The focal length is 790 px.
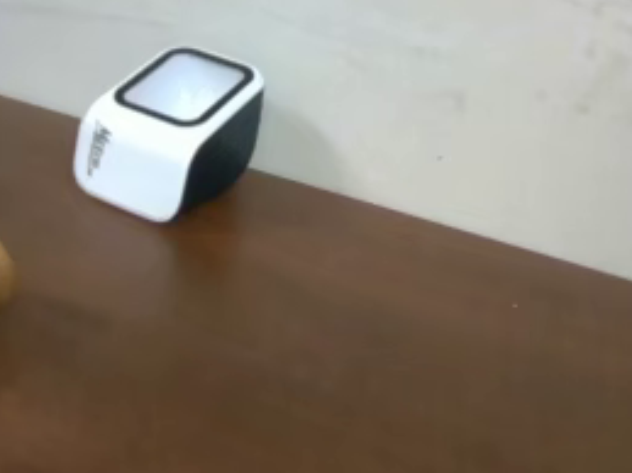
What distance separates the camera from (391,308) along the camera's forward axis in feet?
1.620

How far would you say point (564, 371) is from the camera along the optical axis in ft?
1.525

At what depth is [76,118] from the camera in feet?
2.234

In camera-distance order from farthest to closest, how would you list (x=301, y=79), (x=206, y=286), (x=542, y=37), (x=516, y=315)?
(x=301, y=79), (x=542, y=37), (x=516, y=315), (x=206, y=286)

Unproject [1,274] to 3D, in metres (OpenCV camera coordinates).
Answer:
(-0.159, 0.020, 0.401)

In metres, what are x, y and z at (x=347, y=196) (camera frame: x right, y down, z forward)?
(0.026, -0.031, 0.641)

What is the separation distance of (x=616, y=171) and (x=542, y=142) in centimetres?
5.6

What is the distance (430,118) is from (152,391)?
0.318 metres

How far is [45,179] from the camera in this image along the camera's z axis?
0.568 metres

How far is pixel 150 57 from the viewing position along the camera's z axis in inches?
25.44

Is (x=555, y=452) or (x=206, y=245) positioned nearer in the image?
(x=555, y=452)

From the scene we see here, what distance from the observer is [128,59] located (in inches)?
25.72

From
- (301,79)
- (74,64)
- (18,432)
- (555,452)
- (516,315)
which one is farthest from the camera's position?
(74,64)

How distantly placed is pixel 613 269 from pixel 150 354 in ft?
1.210

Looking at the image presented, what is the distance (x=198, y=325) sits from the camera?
0.438m

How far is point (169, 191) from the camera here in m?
0.525

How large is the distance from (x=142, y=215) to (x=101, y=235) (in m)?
0.039

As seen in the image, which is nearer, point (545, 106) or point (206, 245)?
point (206, 245)

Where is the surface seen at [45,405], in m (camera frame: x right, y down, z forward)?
(-0.123, 0.077, 0.356)

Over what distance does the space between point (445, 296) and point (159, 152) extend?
8.20 inches

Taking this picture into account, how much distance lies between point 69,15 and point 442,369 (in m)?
0.426

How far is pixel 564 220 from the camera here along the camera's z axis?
597 millimetres
